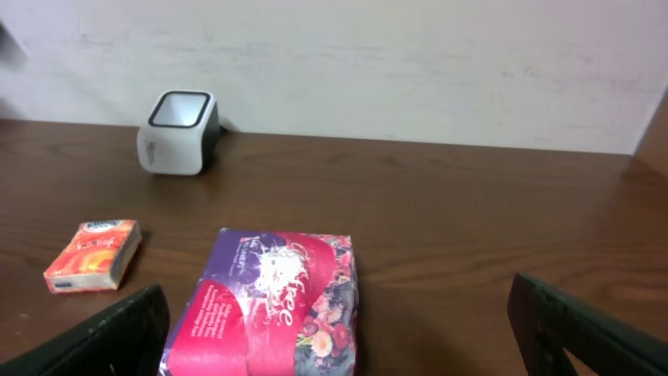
Q: does the orange box near (87, 269) fall within 20 centimetres of gripper tips
Reply YES or NO.
A: NO
Q: tell me up or down in the wrist image to point at the pink tissue pack near (267, 323)
A: Down
Q: left or right for the pink tissue pack near (267, 323)
A: Left
Q: If the hand keeps moving straight where it points, how far until the fingertips are level with the pink tissue pack near (267, 323)? A rough figure will do.
A: 9 centimetres
